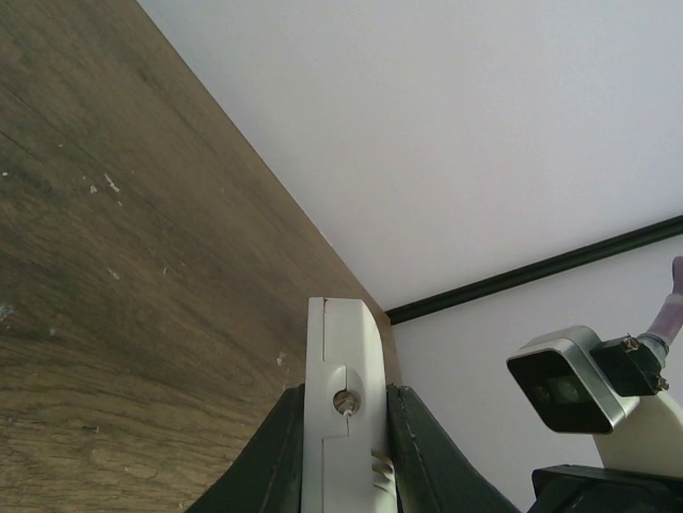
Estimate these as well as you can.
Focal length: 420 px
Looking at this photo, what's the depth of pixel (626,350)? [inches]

6.6 inches

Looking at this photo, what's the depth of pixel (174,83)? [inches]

17.1 inches

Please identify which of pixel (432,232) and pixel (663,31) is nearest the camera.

pixel (663,31)

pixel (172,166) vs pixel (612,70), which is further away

pixel (612,70)

